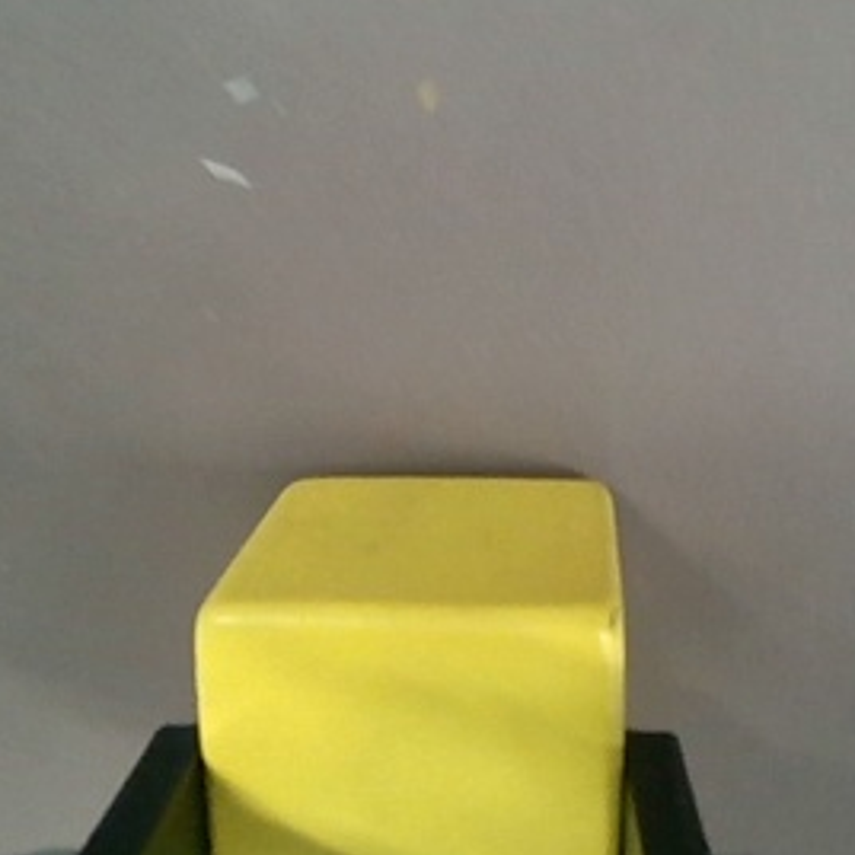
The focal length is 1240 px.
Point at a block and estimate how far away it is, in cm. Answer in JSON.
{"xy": [422, 732], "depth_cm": 14.1}
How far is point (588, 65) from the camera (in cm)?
17.6
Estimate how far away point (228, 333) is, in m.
0.187
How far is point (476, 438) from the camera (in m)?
0.189
